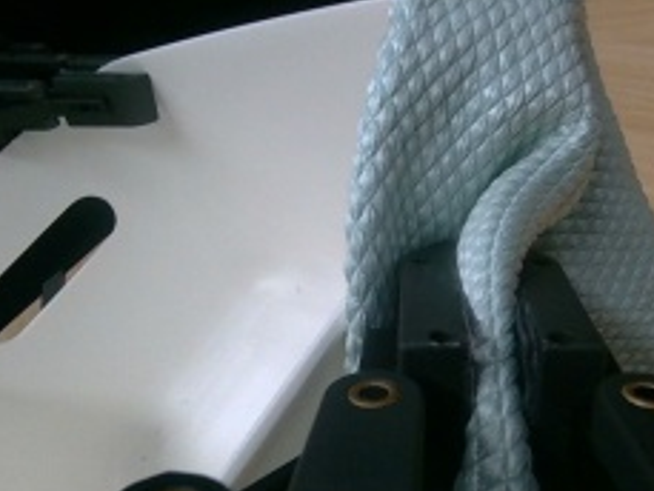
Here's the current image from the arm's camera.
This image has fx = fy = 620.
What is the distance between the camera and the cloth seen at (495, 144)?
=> The estimated depth of the cloth seen at (495, 144) from the camera is 10.6cm.
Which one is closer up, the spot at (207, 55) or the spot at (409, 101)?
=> Of the spot at (207, 55) and the spot at (409, 101), nearest the camera position is the spot at (409, 101).
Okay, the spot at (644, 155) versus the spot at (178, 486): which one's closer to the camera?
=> Between the spot at (644, 155) and the spot at (178, 486), the lens is nearest to the spot at (178, 486).
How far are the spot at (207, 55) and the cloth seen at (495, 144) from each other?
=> Between the spot at (207, 55) and the cloth seen at (495, 144), the distance is 18.1cm.
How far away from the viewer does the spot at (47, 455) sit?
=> Judging by eye, the spot at (47, 455) is 29.6cm from the camera.
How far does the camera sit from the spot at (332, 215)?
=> Along the camera's viewing axis, the spot at (332, 215) is 30.1cm out.
